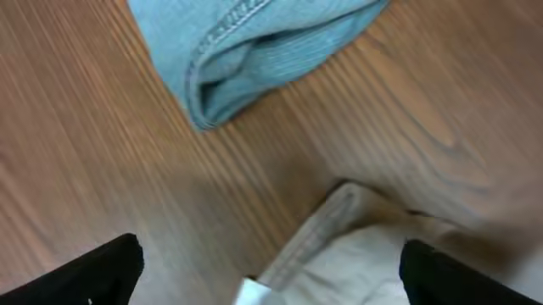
**Question:** Is the stitched waistband located at [310, 233] located at the right of the gripper, in this picture?
**Answer:** yes

**Question:** How much more must the gripper move forward for its fingers to be level with the stitched waistband located at [310, 233]? Answer in a sentence.
**Answer:** The remaining forward travel before the fingers are even with the stitched waistband located at [310, 233] is 3.0 inches.

